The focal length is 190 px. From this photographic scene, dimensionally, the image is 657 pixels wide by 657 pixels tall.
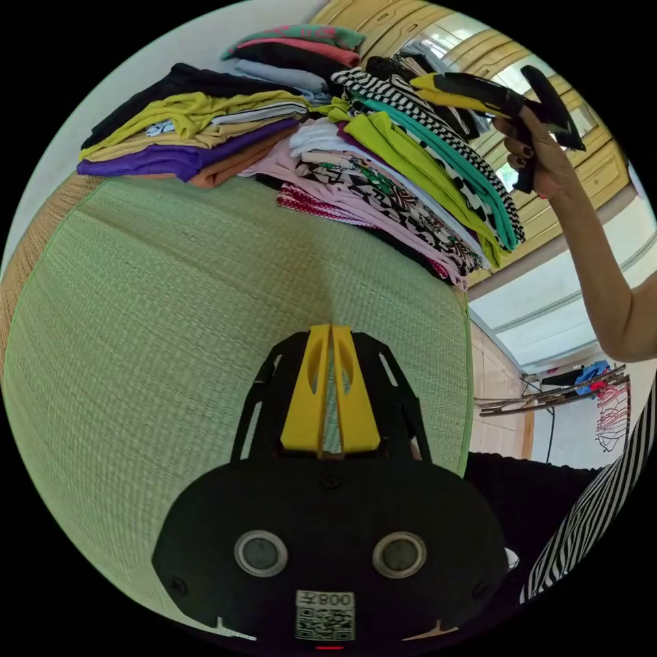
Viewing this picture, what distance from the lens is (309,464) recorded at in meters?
0.051
